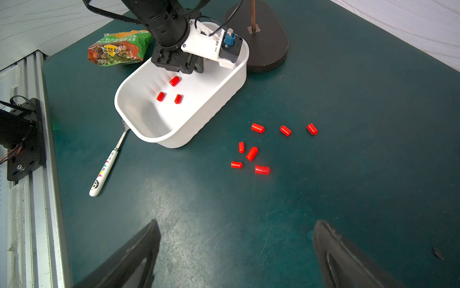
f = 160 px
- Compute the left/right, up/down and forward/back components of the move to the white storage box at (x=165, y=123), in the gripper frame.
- left: 14.6 centimetres, down: 3.3 centimetres, forward: 25.7 centimetres
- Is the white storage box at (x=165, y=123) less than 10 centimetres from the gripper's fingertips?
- no
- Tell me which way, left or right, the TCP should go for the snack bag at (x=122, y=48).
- left
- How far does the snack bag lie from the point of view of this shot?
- approx. 36.6 centimetres
